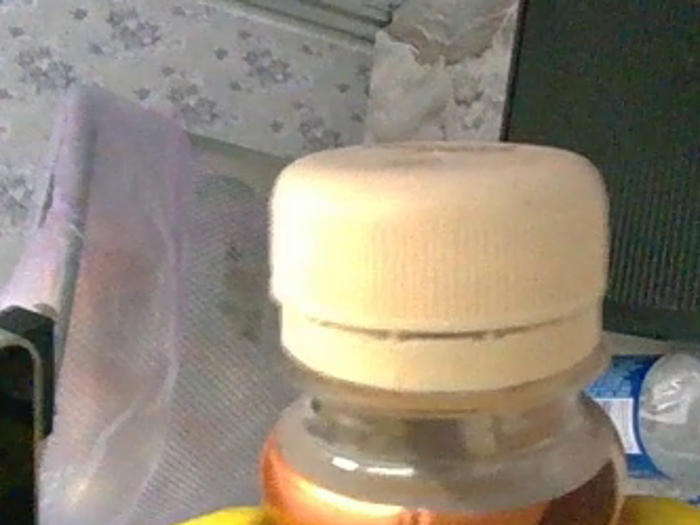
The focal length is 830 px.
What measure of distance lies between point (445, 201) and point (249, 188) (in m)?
0.356

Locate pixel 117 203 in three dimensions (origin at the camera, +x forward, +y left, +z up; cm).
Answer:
(36.9, 10.0, 2.6)

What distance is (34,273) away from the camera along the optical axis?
1.207 ft

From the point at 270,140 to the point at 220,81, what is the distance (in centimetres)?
7.4

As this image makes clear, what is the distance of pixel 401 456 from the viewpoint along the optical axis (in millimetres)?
74

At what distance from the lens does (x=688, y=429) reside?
0.324m

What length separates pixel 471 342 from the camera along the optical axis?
70mm

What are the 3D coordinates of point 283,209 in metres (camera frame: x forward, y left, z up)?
(0.077, 0.006, 0.005)

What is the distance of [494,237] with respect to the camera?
0.225 ft

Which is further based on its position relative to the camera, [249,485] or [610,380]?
[249,485]

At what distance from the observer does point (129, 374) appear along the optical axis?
0.386 metres

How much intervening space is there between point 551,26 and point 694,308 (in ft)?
0.617

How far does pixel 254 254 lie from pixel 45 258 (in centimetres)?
9.6

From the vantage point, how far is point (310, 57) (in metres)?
0.843

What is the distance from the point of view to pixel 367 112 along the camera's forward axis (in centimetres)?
82.1

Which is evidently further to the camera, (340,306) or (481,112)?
(481,112)

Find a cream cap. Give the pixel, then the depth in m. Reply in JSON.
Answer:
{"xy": [439, 262], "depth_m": 0.069}

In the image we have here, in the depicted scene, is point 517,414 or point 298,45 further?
point 298,45
